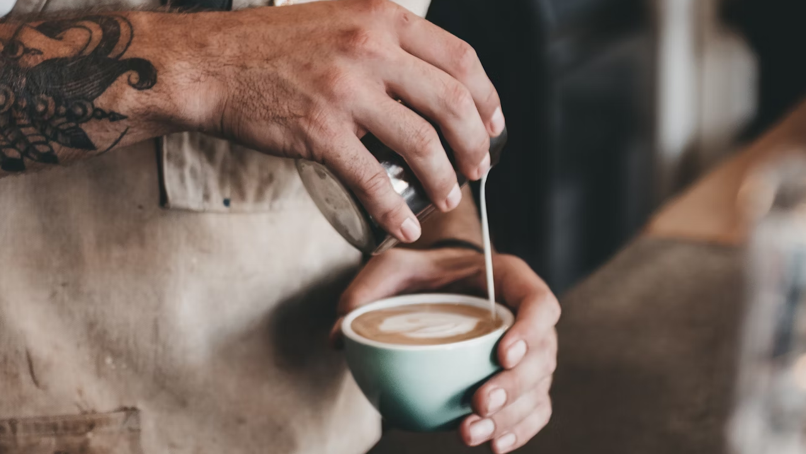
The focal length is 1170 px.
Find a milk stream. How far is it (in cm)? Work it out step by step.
Pixel: (487, 250)
Edges: (485, 172), (493, 319)
Size in the image = sqrt((493 - 485)^2 + (319 - 172)^2) = 147 px
Physical size ≈ 8.7 cm
Depth = focal length * physical size / size in the image = 1170 * 8.7 / 147 = 69.2 cm
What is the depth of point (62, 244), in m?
0.690
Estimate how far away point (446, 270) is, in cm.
76.6
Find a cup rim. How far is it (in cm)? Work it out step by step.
Pixel: (426, 299)
Edges: (342, 322), (514, 316)
Size in the image = sqrt((514 - 342)^2 + (322 - 316)^2) = 172 px
Physical size ≈ 10.4 cm
Depth = focal length * physical size / size in the image = 1170 * 10.4 / 172 = 70.7 cm
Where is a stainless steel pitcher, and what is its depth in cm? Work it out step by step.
Pixel: (351, 207)
Edges: (319, 210), (500, 157)
Size in the image = sqrt((500 - 319)^2 + (210 - 157)^2) = 189 px
Physical size ≈ 9.8 cm
Depth = focal length * physical size / size in the image = 1170 * 9.8 / 189 = 60.7 cm
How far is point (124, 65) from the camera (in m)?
0.597
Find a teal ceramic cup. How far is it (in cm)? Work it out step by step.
Pixel: (422, 369)
Edges: (353, 376), (497, 361)
Size in the image = sqrt((497 - 353)^2 + (376 - 361)^2) = 145 px
Physical size ≈ 7.8 cm
Depth = focal length * physical size / size in the image = 1170 * 7.8 / 145 = 62.9 cm
